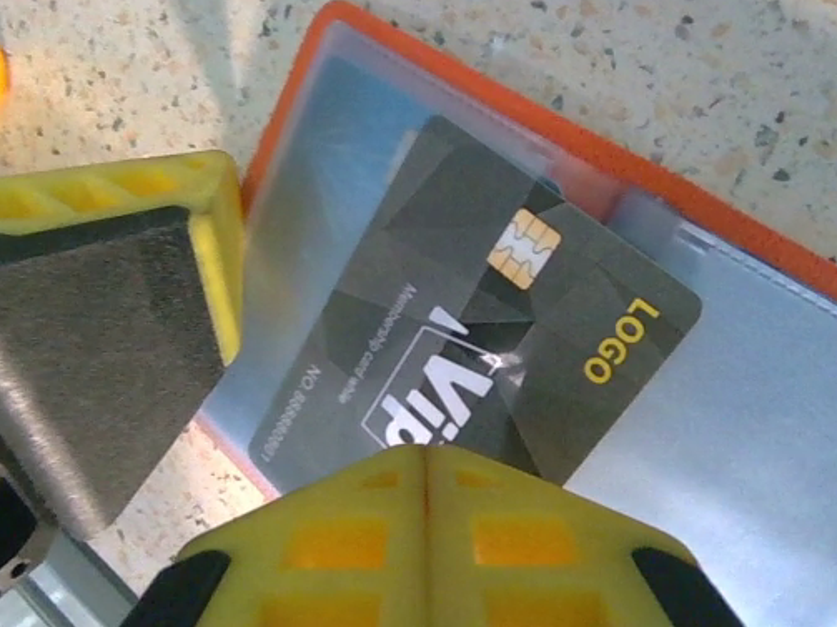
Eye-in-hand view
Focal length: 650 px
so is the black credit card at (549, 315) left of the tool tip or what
no
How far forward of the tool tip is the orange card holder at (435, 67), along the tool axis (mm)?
54
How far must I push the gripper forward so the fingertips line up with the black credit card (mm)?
21
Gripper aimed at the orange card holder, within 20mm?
no
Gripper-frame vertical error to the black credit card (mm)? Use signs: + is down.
-14
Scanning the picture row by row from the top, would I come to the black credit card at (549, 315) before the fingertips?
yes
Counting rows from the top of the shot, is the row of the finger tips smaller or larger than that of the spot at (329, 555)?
smaller
